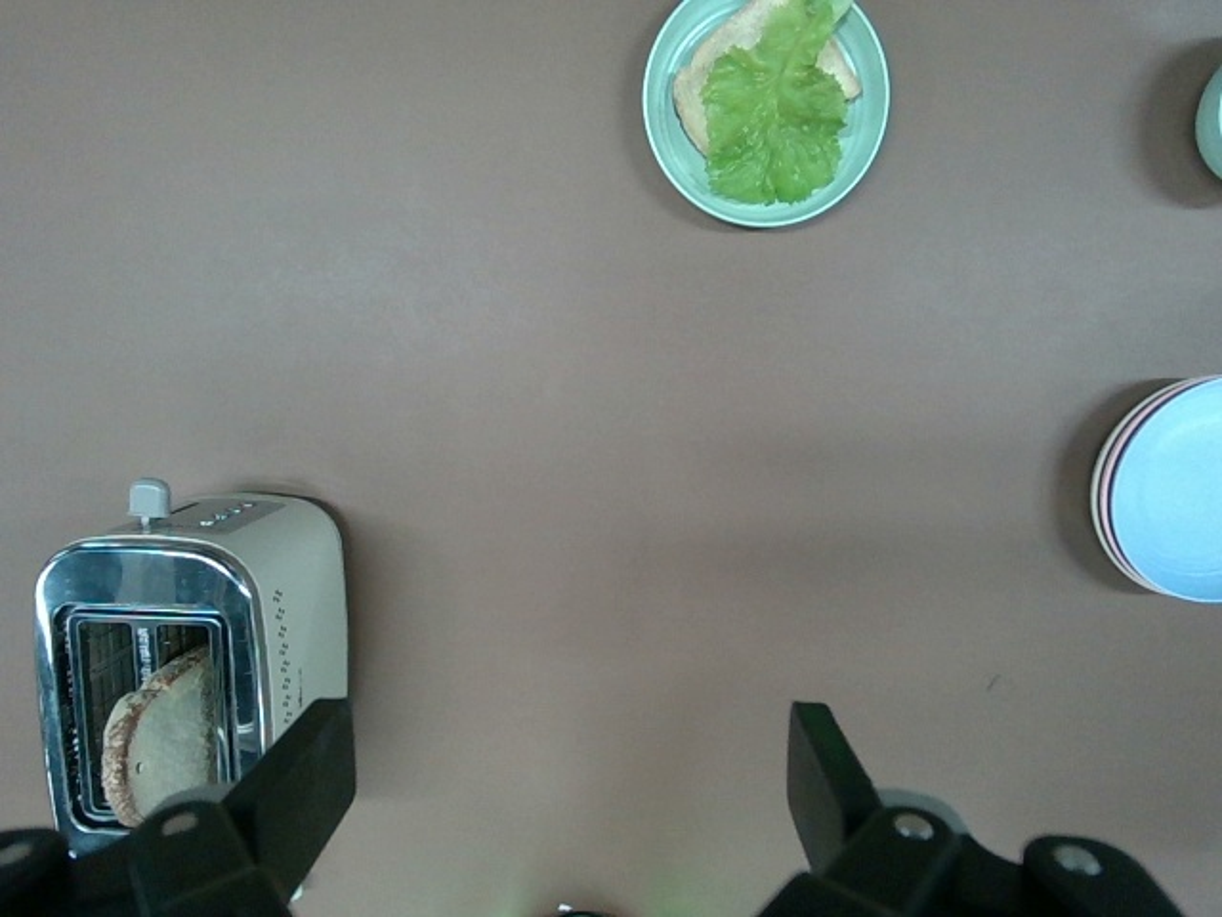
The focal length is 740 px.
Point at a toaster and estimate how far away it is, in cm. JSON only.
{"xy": [226, 581], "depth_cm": 49.4}
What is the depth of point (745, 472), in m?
0.658
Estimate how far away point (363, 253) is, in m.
0.624
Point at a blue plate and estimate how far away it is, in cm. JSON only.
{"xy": [1169, 469], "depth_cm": 63.9}
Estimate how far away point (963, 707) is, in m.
0.697
